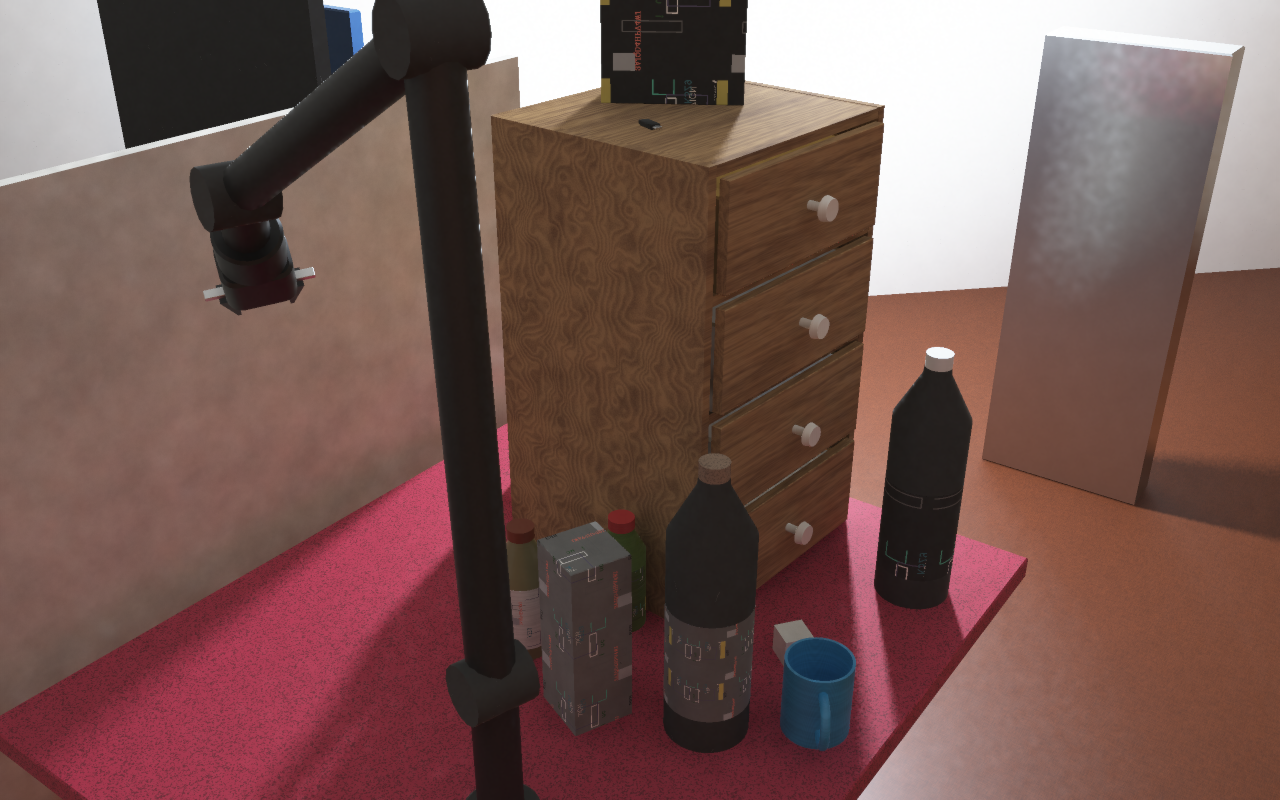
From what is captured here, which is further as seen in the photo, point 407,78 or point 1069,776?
point 1069,776

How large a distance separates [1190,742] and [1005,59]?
2427 mm

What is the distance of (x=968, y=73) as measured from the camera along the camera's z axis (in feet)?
13.011

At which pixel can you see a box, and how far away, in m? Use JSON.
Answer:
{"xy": [586, 626], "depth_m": 1.184}

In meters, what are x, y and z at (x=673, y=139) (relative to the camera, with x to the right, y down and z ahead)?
(0.034, -0.262, 1.225)

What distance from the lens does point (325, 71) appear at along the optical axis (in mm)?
2062

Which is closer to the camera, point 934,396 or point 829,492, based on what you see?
point 934,396

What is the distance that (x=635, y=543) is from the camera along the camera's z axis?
4.428 feet

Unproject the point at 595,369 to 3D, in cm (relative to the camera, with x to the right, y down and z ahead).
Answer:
(-4.9, -3.4, 133.9)

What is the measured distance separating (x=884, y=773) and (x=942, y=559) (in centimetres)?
96.5

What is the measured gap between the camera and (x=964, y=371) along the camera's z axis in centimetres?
372.8

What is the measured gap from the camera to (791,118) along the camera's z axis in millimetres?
1302

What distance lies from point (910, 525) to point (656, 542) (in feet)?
0.947

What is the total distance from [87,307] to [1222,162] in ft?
13.306

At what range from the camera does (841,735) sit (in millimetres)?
1226

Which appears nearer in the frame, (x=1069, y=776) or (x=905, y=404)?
(x=905, y=404)

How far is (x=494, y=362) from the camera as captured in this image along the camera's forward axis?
1.863 m

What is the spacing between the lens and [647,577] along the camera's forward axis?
1405mm
